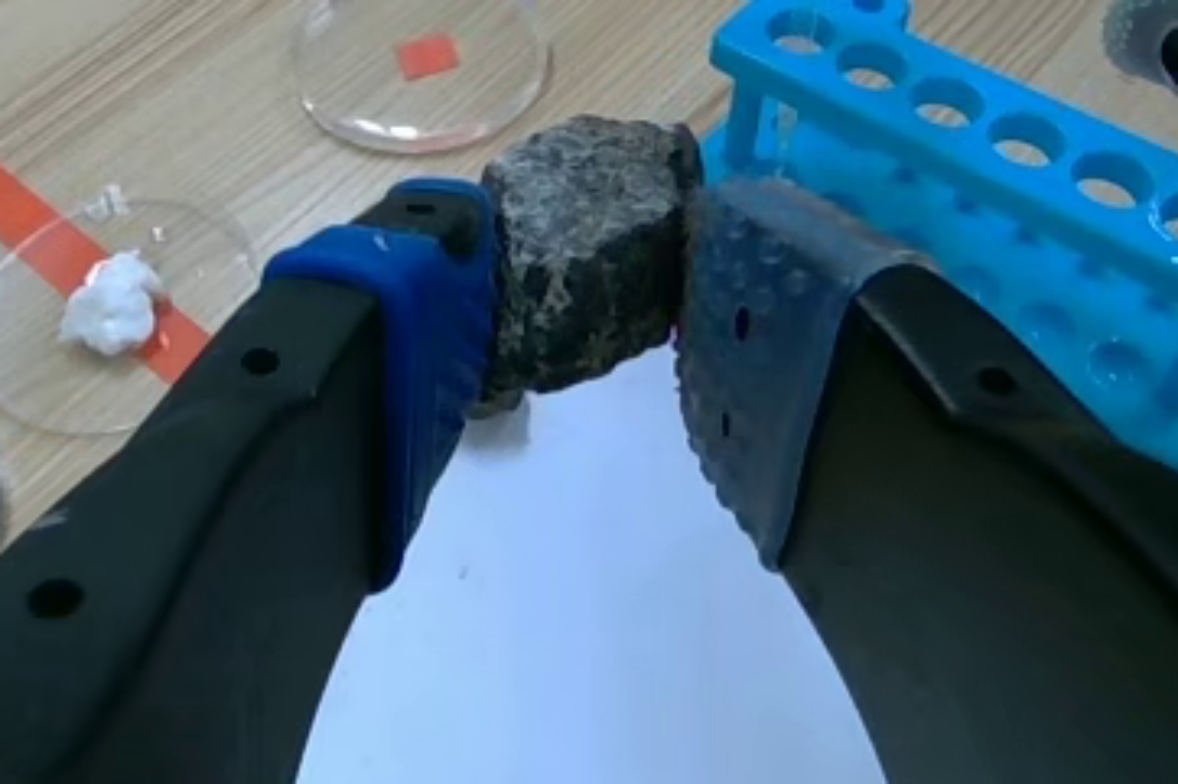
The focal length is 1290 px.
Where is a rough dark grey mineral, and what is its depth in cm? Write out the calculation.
Position in the image: (587, 193)
Endpoints: (588, 378), (595, 118)
Apparent size = sqrt((595 - 588)**2 + (378 - 118)**2) = 260 px
Real size ~ 3.1 cm
Distance = focal length * real size / apparent size = 1290 * 3.1 / 260 = 15.4 cm
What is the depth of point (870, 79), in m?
0.420
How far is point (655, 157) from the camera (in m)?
0.149
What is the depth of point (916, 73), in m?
0.341
